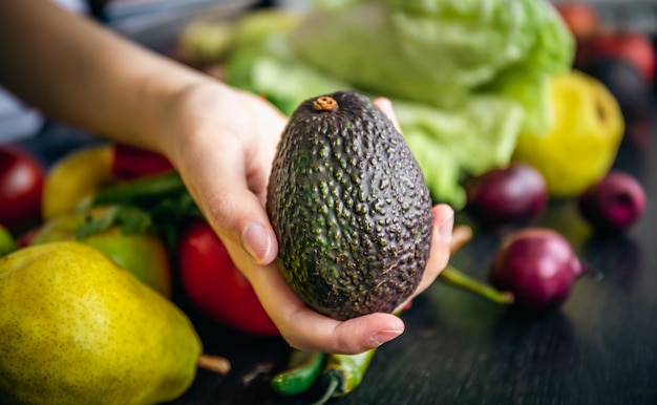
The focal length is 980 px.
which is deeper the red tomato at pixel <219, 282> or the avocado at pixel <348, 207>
red tomato

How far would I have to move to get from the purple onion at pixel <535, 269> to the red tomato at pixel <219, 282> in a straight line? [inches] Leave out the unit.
7

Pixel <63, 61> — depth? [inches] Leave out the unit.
24

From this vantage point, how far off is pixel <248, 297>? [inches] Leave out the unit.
20

